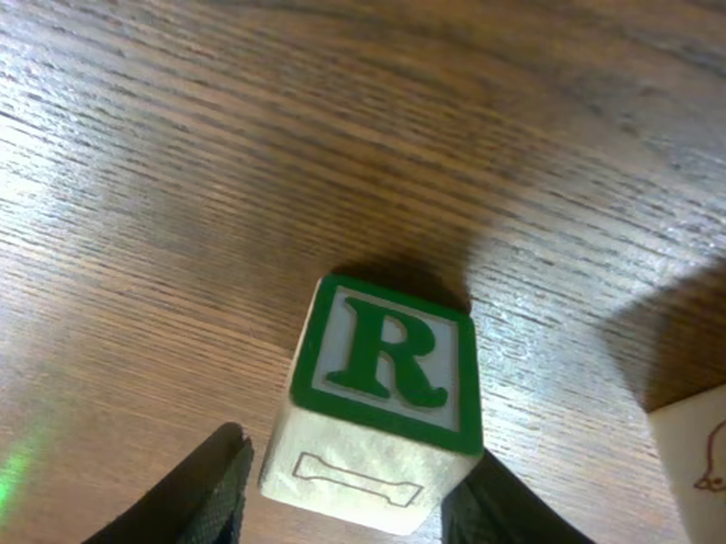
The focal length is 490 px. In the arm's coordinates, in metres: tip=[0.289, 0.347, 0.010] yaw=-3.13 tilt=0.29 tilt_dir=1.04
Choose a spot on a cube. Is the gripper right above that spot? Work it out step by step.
Cube: pixel (377, 437)
Going straight down, the gripper lands at: (339, 450)
Gap right in the picture ≈ 0.007 m
Gap up in the picture ≈ 0.023 m
Picture right, in the arm's axes = (cos(yaw), sin(yaw)) = (cos(-3.13), sin(-3.13)) = (-1.000, -0.012)
Picture up, in the arm's axes = (-sin(yaw), cos(yaw)) = (0.012, -1.000)
Move = gap right · picture right + gap up · picture up = 0.007 · (-1.000, -0.012) + 0.023 · (0.012, -1.000) = (-0.007, -0.023) m
New position = tip + move = (0.289, 0.347) + (-0.007, -0.023) = (0.282, 0.324) m
Distance to move = √((-0.007)² + (-0.023)²) = 0.024 m
Lined up (within 0.02 m)? 0.024 ≥ 0.02, so no
